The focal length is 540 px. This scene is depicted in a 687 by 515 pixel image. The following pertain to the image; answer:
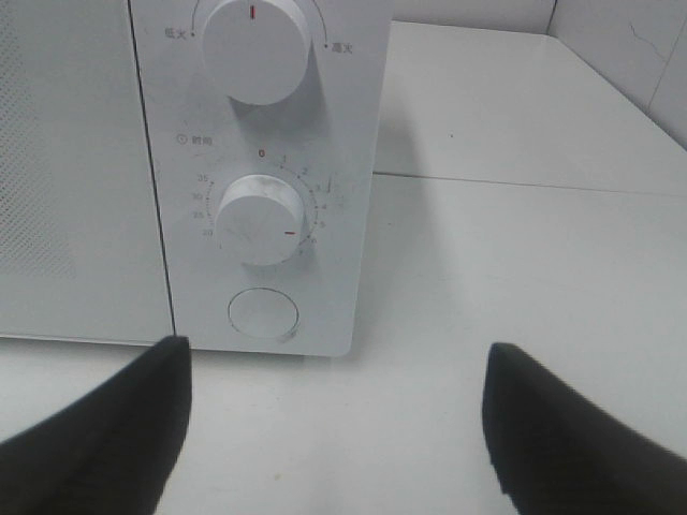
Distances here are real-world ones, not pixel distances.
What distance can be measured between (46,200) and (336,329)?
14.8cm

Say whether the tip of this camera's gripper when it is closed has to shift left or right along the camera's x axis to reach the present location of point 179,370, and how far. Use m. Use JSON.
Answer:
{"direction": "left", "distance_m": 0.031}

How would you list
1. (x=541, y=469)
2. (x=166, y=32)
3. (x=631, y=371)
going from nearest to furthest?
(x=541, y=469) < (x=166, y=32) < (x=631, y=371)

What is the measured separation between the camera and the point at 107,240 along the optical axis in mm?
249

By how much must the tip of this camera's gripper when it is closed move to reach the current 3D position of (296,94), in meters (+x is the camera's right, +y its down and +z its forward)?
(-0.018, -0.087, 0.089)

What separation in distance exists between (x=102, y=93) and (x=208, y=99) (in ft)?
0.134

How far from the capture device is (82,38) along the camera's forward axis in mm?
198

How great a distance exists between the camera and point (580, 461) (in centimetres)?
8.7

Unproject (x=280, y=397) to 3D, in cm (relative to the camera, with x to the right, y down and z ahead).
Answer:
(-3.4, 8.5, 28.8)

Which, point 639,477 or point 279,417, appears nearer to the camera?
point 639,477

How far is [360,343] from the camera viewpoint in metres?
0.323

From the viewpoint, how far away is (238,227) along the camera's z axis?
0.224 metres

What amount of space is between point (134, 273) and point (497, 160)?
396 mm

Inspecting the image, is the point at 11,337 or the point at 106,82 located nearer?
the point at 106,82

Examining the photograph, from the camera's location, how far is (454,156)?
1.787 feet

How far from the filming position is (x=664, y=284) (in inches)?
15.56

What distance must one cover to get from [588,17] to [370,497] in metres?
0.875

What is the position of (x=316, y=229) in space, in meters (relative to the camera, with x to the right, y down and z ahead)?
(-0.012, -0.004, 0.244)

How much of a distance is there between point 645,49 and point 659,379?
0.559 m

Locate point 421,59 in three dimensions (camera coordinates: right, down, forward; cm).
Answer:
(11.6, -26.7, 80.4)

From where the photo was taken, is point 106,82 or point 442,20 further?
point 442,20

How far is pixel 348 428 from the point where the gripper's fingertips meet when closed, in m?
0.168

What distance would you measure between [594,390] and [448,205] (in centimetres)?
20.2

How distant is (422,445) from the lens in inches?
10.55

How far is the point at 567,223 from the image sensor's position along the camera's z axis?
1.496ft

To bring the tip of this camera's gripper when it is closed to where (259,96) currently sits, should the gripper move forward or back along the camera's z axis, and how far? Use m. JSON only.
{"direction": "forward", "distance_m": 0.073}

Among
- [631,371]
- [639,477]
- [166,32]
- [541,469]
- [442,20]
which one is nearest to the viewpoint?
[639,477]
